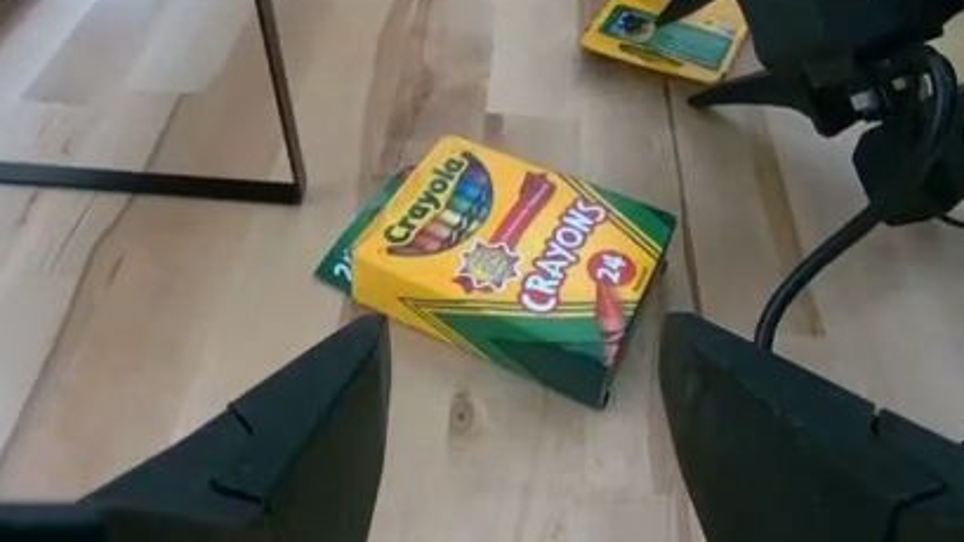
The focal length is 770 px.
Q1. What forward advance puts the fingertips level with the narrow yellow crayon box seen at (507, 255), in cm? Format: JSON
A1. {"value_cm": 15}

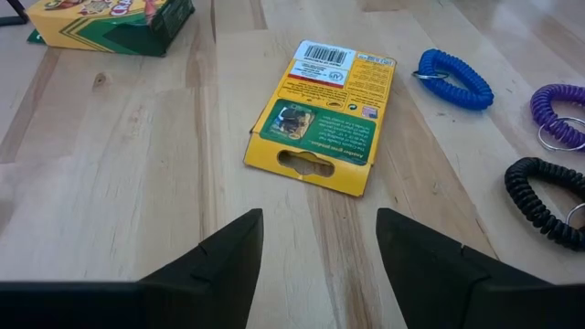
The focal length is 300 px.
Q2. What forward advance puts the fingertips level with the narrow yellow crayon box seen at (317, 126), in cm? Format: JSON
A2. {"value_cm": 7}

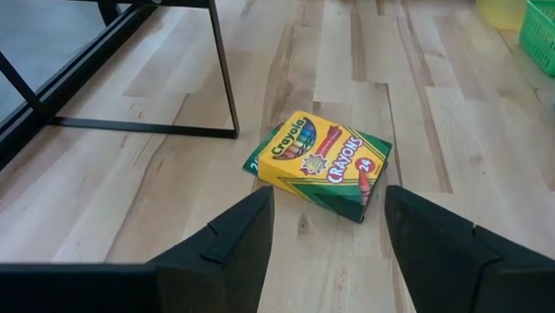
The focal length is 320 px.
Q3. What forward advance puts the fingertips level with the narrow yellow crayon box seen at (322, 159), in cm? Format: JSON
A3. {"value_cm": 15}

